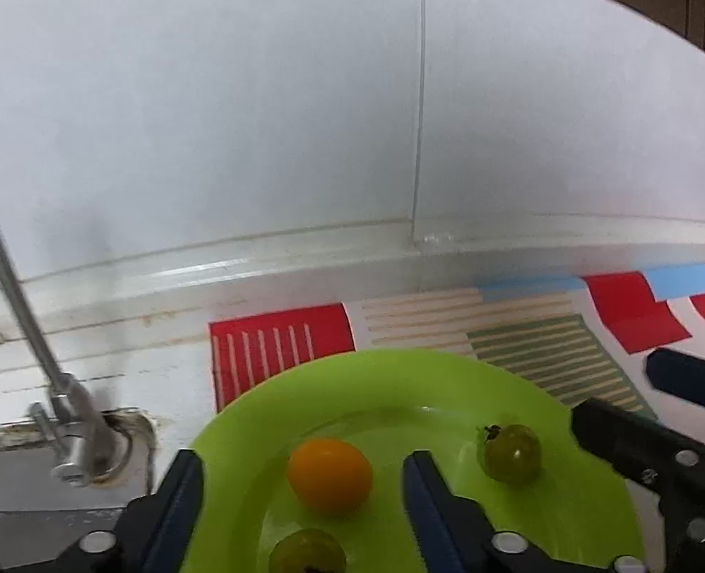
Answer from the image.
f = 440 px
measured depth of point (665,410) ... 23 centimetres
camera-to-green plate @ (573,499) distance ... 17 centimetres
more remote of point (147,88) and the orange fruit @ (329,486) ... Point (147,88)
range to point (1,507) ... 17 centimetres
